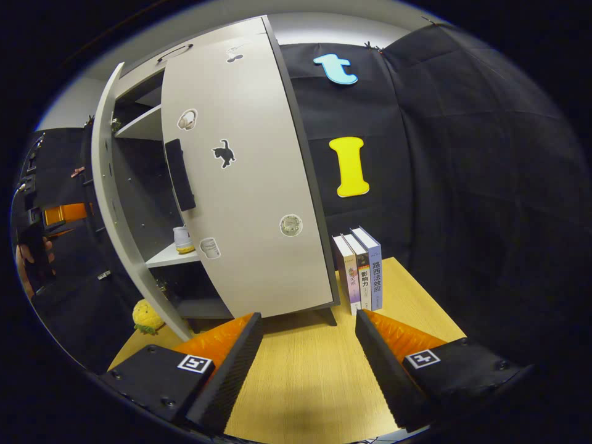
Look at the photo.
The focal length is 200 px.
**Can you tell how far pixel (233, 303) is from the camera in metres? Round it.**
0.42 m

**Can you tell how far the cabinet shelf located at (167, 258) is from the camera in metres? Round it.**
0.44 m

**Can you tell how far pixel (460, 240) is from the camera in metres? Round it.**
0.63 m

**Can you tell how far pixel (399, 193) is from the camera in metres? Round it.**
0.89 m

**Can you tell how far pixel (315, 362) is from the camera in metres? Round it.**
0.37 m

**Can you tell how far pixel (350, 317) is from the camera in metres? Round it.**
0.50 m

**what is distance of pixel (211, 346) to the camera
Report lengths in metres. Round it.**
0.08 m

